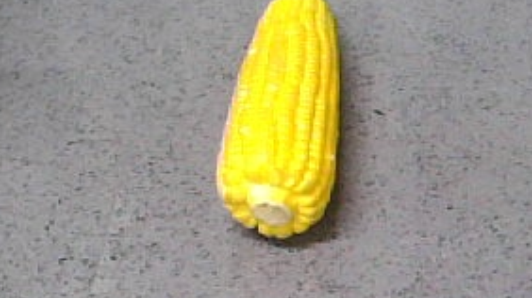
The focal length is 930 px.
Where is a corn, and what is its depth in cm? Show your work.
Pixel: (283, 117)
Edges: (230, 104), (339, 113)
Size in the image = √((339 - 230)² + (113 - 104)²) = 109 px
Physical size ≈ 5.0 cm
Distance from the camera = focal length × physical size / size in the image = 930 × 5.0 / 109 = 42.7 cm
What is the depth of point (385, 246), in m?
0.409
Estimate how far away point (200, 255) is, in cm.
40.8
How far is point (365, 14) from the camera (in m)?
0.546
